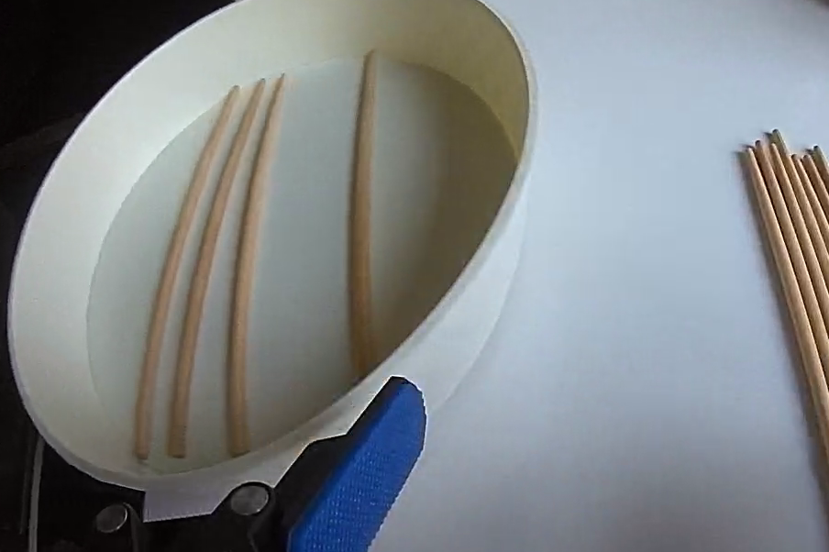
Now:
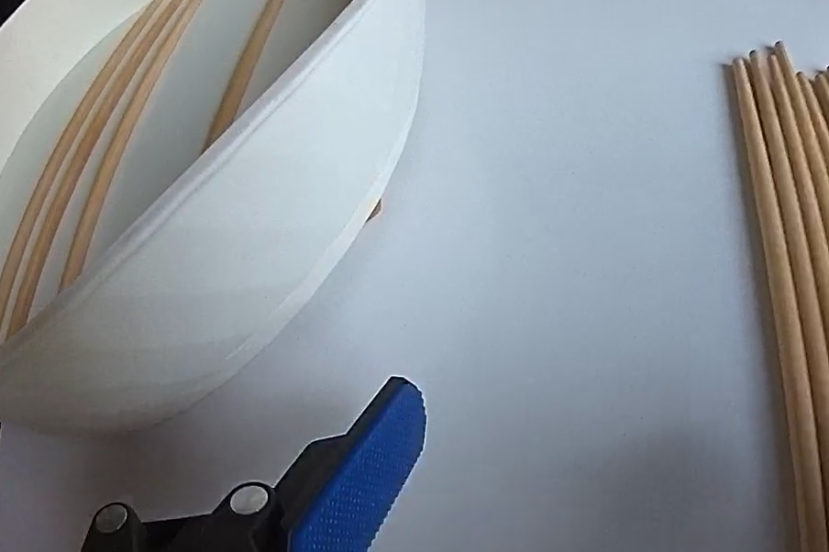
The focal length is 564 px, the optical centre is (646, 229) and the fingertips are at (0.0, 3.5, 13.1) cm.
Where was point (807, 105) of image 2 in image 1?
[801, 180]
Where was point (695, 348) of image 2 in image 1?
[735, 374]
